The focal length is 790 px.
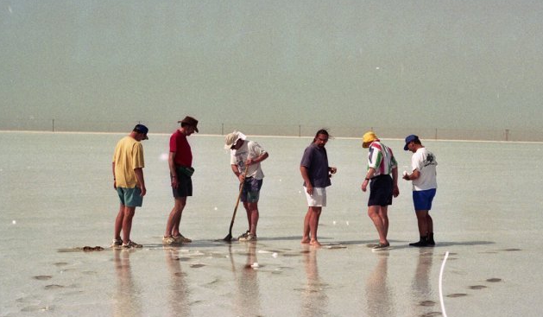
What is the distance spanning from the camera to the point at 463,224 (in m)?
13.6

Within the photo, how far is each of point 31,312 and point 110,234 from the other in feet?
16.5

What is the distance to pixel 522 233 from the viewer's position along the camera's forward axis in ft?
40.4

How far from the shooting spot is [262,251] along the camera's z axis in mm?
10415

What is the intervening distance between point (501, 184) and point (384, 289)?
16061 mm

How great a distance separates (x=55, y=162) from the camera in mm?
31234

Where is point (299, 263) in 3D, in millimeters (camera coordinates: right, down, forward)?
(331, 1260, 9483)

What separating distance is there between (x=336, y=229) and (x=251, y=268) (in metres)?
4.00

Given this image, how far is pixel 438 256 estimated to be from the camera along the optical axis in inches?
398

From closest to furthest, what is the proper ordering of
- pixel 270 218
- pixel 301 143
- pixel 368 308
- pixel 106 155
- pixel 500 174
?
1. pixel 368 308
2. pixel 270 218
3. pixel 500 174
4. pixel 106 155
5. pixel 301 143

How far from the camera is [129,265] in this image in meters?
9.29

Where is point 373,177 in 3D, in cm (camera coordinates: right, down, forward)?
(136, 25, 1054)

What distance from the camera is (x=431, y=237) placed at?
36.2ft

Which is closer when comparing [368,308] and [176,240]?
[368,308]

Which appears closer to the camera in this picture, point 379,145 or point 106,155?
point 379,145

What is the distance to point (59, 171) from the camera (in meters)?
26.1

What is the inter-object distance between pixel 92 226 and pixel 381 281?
600cm

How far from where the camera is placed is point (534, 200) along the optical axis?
58.8 feet

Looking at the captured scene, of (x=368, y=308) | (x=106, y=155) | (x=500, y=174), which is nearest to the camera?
(x=368, y=308)

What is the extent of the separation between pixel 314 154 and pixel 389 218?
13.1ft

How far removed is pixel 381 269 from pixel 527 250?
2569 mm

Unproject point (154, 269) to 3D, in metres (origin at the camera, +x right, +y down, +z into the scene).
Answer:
(-1.33, 1.25, 9.06)
